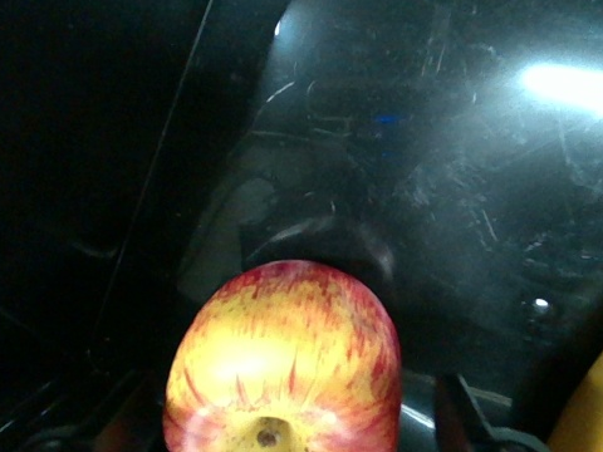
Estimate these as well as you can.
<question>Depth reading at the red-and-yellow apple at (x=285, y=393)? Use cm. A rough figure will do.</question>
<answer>Roughly 12 centimetres from the viewpoint.</answer>
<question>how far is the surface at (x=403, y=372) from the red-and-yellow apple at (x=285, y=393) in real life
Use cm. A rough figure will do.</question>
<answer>I get 8 centimetres.</answer>
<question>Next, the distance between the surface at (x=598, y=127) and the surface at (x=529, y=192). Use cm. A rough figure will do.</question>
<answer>It's about 3 centimetres.</answer>
